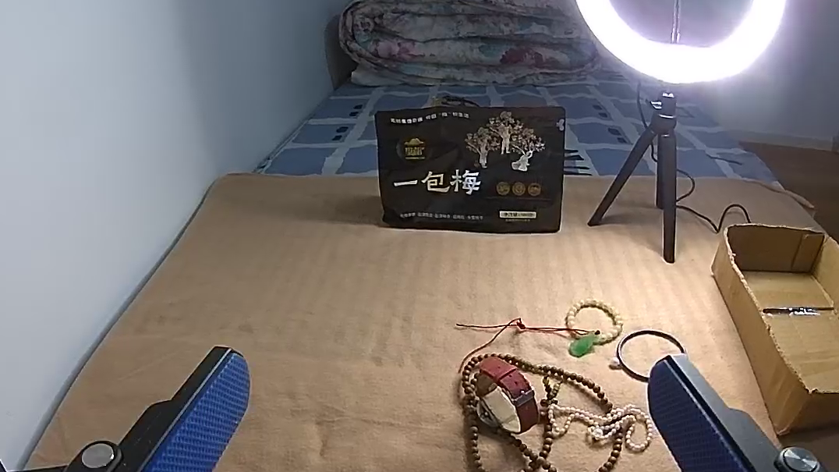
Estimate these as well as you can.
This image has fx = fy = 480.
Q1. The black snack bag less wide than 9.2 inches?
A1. yes

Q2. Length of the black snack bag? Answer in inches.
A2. 9.3

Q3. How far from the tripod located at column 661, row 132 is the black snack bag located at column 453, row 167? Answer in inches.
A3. 10.6

